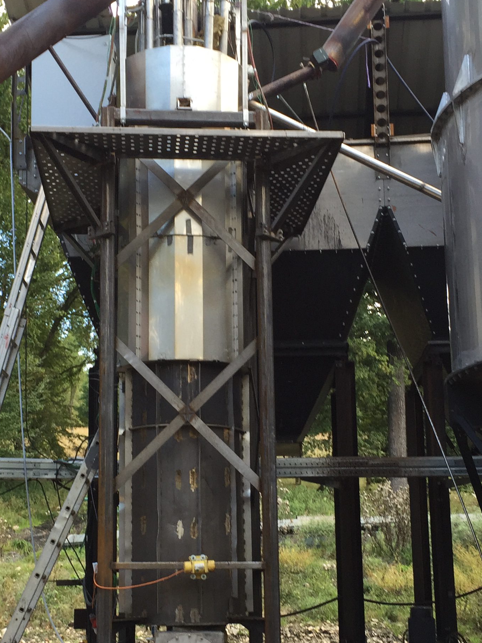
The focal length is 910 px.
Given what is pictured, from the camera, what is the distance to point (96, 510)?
9734 millimetres

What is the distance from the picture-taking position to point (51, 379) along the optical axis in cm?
2719

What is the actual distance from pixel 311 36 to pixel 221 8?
4042 mm

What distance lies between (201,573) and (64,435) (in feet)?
76.9

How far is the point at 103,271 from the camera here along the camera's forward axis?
25.1 feet

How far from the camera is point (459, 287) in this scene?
6920mm

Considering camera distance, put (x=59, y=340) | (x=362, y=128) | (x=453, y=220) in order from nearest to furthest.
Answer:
(x=453, y=220) < (x=362, y=128) < (x=59, y=340)

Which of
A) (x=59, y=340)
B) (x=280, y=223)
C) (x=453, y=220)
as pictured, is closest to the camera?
(x=453, y=220)

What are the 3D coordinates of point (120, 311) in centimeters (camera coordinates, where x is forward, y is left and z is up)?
(808, 107, 9)

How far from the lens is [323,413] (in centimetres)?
2571

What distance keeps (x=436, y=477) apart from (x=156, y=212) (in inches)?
163

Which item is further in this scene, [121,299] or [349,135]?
[349,135]

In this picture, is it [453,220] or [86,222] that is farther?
[86,222]

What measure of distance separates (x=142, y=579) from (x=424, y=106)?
8745 mm

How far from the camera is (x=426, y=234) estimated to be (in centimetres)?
1005

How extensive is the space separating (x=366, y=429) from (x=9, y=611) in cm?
1742

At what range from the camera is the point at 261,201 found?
7991mm

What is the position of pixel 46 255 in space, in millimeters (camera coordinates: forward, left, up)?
(26250, 5630, 1896)

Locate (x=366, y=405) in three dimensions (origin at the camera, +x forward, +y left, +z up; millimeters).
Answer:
(28499, -3902, -2635)

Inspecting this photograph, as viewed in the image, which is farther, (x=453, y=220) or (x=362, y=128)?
(x=362, y=128)

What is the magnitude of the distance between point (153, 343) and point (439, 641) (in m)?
4.37

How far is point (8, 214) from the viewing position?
26.1 m

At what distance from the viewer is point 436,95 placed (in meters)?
13.9
